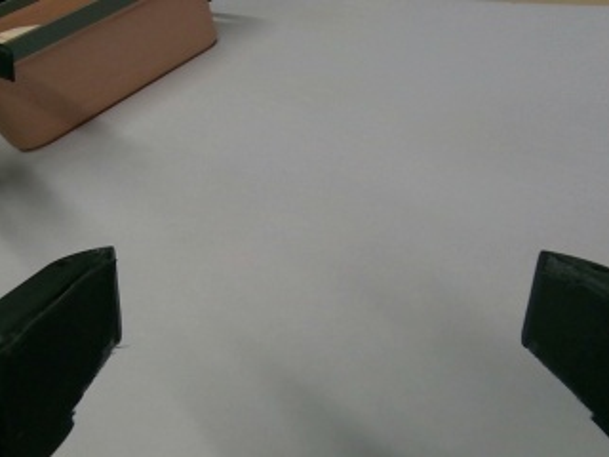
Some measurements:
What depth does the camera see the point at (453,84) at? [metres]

0.298 m.

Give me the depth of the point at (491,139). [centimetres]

25.0 cm.

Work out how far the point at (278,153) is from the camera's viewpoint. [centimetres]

28.8 cm.

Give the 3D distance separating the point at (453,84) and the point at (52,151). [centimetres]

34.7 cm.

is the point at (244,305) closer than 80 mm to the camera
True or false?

False.

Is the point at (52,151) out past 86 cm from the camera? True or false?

False.

